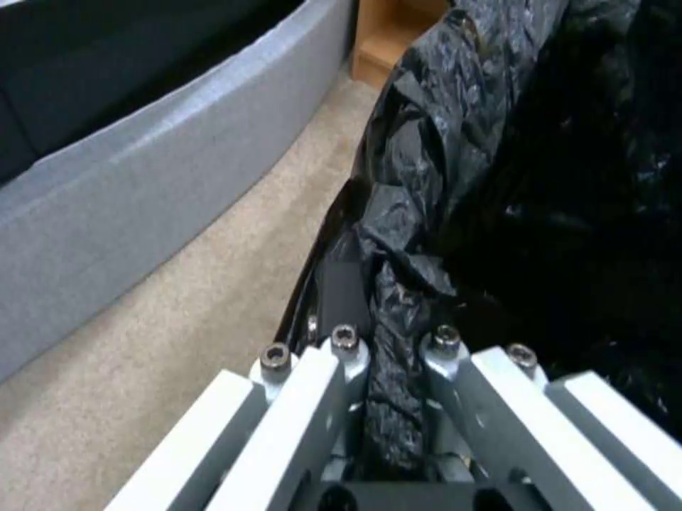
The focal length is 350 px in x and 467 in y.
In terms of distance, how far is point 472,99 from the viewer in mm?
147

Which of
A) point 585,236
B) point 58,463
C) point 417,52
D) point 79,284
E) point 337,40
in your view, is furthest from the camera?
point 337,40

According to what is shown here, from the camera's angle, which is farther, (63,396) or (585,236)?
(63,396)

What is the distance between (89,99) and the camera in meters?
0.406

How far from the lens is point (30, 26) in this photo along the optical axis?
0.340 m

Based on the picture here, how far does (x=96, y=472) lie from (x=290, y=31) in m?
0.585

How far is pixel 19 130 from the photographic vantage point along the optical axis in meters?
0.367

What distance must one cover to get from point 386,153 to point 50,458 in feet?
1.671

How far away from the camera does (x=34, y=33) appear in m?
0.343

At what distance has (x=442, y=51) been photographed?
145 mm

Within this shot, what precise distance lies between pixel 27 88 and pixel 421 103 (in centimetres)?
42.9

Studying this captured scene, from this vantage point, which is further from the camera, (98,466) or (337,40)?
(337,40)

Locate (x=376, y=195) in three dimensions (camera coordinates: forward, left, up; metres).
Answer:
(0.130, -0.014, 0.017)

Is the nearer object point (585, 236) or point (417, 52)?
point (417, 52)

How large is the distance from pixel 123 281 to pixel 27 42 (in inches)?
10.16

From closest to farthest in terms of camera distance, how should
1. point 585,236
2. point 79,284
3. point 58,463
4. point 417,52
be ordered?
point 417,52 < point 585,236 < point 58,463 < point 79,284

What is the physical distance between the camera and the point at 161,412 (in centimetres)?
45.8

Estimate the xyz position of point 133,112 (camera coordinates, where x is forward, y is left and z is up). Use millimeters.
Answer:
(452, 271, 142)

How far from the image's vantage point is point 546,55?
0.159 metres

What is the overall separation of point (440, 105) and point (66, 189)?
0.441m

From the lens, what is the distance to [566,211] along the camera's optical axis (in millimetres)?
202

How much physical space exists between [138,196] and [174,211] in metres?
0.067

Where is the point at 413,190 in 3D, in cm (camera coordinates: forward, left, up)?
(13.2, -2.8, 1.9)
